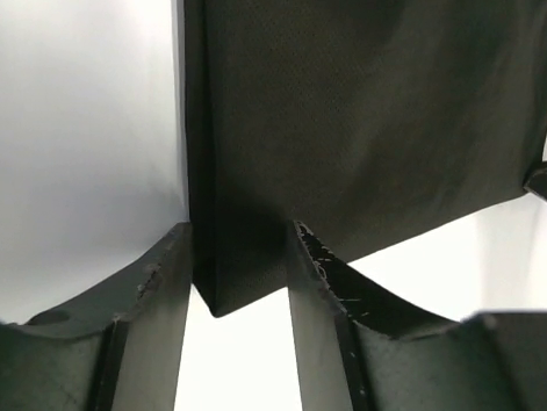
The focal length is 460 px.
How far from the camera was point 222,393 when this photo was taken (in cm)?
18.4

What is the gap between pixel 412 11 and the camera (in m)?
0.180

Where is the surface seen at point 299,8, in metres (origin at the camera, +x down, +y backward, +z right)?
(-0.063, -0.142, 0.008)

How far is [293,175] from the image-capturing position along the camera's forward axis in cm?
16.1

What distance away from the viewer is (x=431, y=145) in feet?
0.726

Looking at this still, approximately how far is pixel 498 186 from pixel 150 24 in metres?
0.237

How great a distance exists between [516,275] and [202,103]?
331 mm

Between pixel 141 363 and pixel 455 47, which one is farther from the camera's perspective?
pixel 455 47

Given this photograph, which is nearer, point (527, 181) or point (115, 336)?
point (115, 336)

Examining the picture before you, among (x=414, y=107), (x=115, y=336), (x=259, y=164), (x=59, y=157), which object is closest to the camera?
(x=115, y=336)

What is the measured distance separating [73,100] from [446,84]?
16.9 cm

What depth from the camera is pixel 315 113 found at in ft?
0.522

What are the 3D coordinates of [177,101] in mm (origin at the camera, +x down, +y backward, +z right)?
(-31, -134, -29)

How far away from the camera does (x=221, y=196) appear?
0.141m

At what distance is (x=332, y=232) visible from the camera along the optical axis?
0.188 meters

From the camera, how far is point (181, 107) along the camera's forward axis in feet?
0.436

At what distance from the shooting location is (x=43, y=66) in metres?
0.108

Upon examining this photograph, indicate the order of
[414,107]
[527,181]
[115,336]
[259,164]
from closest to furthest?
[115,336]
[259,164]
[414,107]
[527,181]

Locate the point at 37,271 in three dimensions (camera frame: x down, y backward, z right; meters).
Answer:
(0.018, -0.121, -0.065)

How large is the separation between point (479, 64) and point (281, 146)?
0.439 ft

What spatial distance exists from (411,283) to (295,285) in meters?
0.153

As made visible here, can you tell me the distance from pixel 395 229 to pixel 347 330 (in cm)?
15.9

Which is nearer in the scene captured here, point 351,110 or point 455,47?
point 351,110
